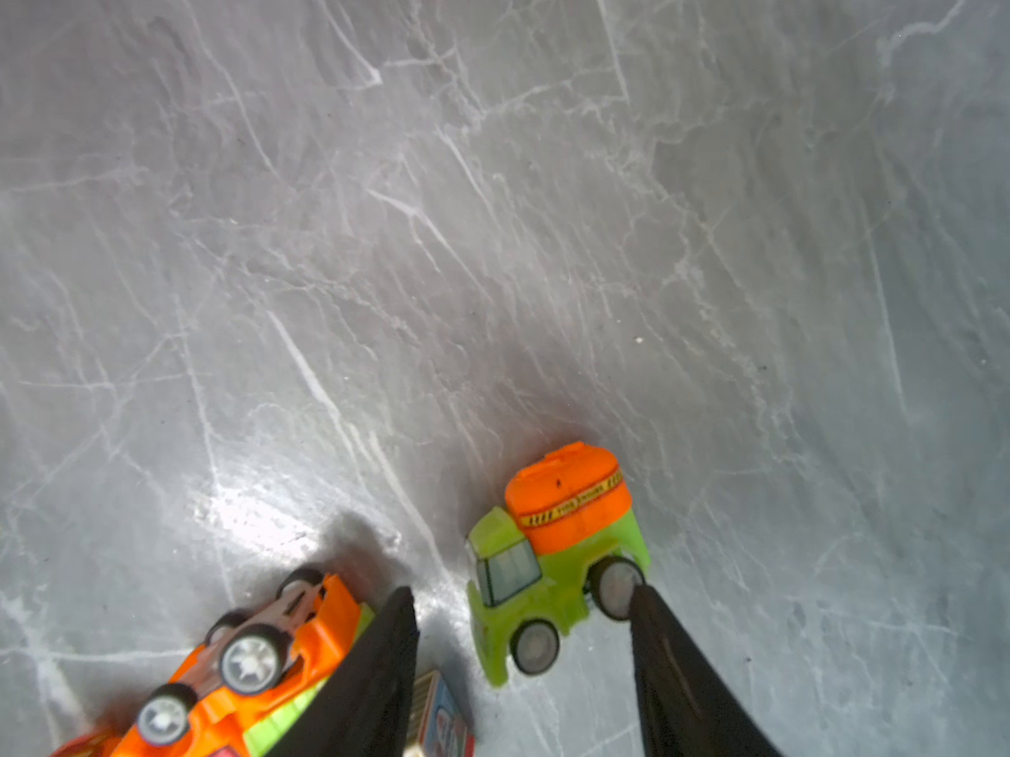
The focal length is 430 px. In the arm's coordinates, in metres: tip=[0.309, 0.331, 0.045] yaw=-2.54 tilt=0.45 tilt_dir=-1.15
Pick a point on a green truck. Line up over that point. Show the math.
Green truck: pixel (554, 563)
Where the gripper would land: (526, 611)
Gap right in the image ≈ 0.007 m
Gap up in the image ≈ 0.009 m
Image right, in the arm's axes = (cos(yaw), sin(yaw)) = (cos(-2.54), sin(-2.54)) = (-0.824, -0.566)
Image up, in the arm's axes = (-sin(yaw), cos(yaw)) = (0.566, -0.824)
Move = gap right × image right + gap up × image up = 0.007 × (-0.824, -0.566) + 0.009 × (0.566, -0.824) = (-0.001, -0.011) m
New position = tip + move = (0.309, 0.331) + (-0.001, -0.011) = (0.308, 0.320) m
Distance to move = √((-0.001)² + (-0.011)²) = 0.011 m
Already lined up (within 0.02 m)? 0.011 < 0.02, so yes
